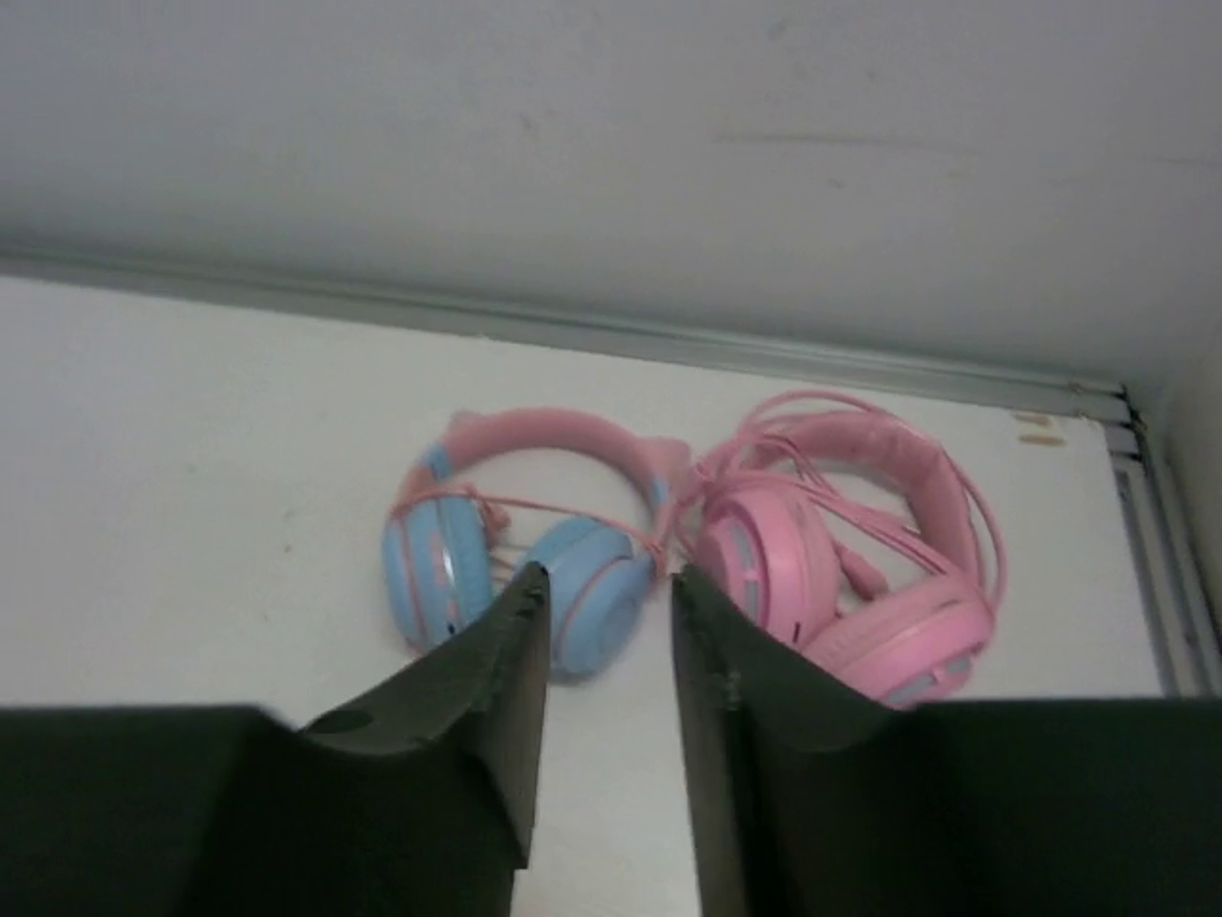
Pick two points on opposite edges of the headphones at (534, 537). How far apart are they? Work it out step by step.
Physical span ≈ 15.8 cm
Opposite edges: (393, 507), (666, 566)
Apparent span = sqrt((666 - 393)^2 + (566 - 507)^2) = 279 px
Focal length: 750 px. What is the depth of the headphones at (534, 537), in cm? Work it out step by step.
Depth = focal length * physical span / apparent span = 750 * 15.8 / 279 = 42.5 cm
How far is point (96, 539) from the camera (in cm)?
48.7
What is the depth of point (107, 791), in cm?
3.2
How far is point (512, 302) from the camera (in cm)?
64.6
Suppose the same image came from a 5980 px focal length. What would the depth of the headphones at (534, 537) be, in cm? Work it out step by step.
Depth = focal length * physical span / apparent span = 5980 * 15.8 / 279 = 338.7 cm
